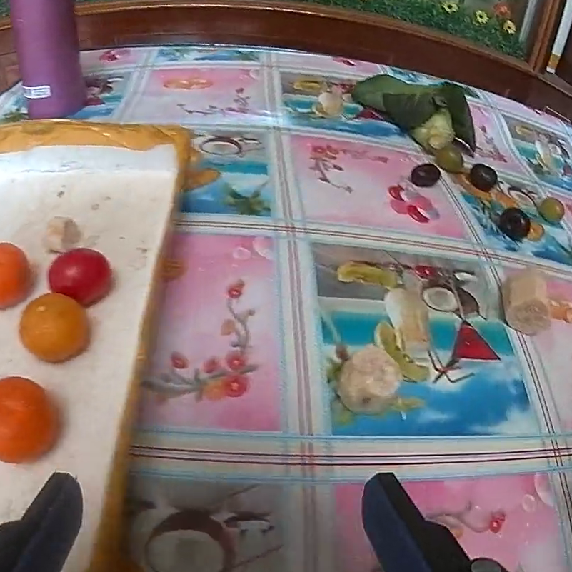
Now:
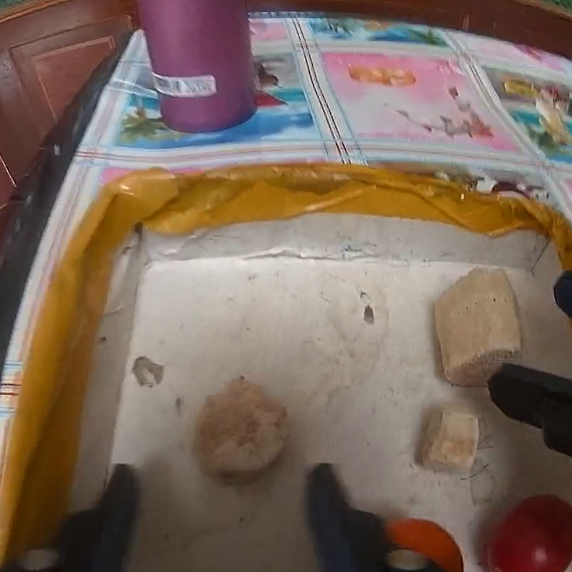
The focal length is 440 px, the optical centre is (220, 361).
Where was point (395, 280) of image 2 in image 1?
[83, 179]
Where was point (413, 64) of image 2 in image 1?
[218, 74]
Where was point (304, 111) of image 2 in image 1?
[112, 107]
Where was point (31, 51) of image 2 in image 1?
[6, 61]
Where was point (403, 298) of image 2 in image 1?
[83, 187]
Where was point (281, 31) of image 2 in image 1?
[137, 57]
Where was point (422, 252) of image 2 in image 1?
[105, 165]
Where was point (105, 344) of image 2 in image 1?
out of view
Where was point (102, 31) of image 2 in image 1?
hidden
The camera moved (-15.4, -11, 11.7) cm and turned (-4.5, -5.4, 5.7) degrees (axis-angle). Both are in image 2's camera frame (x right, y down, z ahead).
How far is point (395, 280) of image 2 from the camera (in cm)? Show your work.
In image 1: (83, 179)
Lens distortion: too large to triangulate
Depth by eye ~ 16.5 cm
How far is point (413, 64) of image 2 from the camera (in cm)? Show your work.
In image 1: (218, 74)
Lens distortion: too large to triangulate
Depth by eye ~ 26.9 cm
